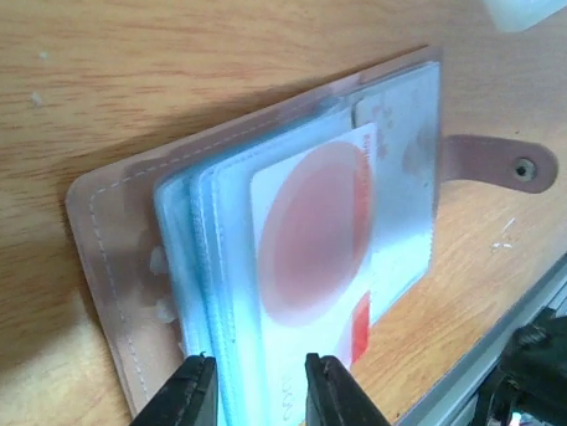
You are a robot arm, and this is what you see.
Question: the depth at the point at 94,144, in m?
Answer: 0.093m

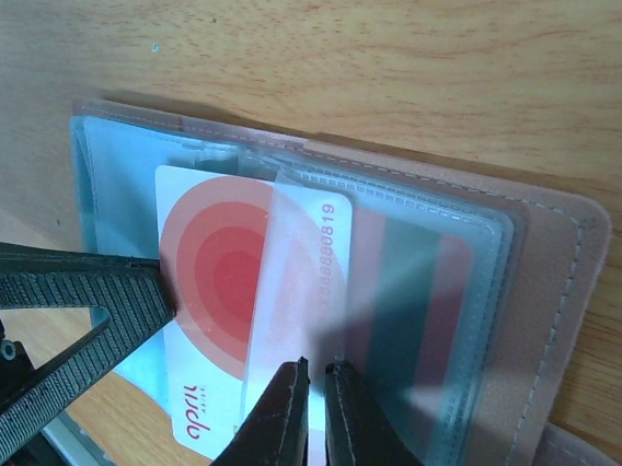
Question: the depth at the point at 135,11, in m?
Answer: 0.123m

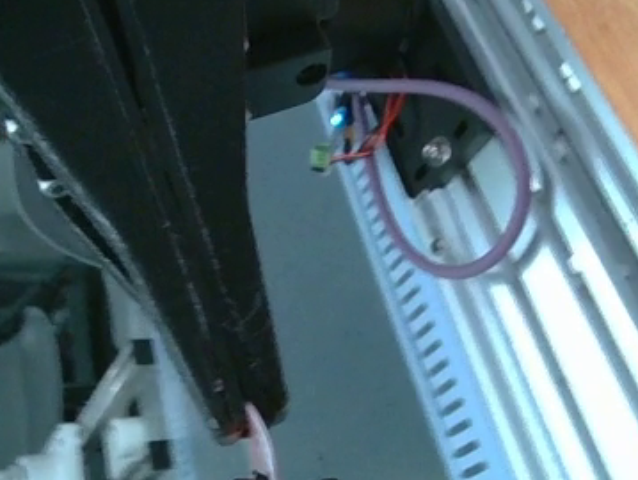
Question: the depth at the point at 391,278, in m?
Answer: 0.410m

